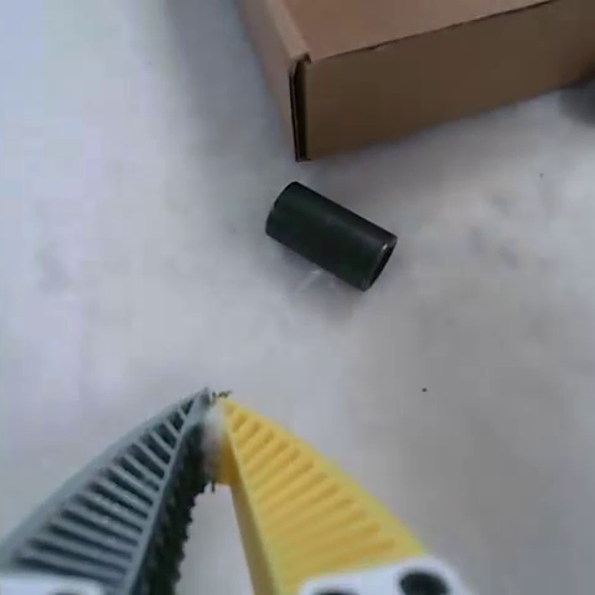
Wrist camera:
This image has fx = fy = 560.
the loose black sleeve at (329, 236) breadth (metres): 0.018
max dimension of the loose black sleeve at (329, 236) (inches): 1.5
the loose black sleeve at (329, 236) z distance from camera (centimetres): 16.4
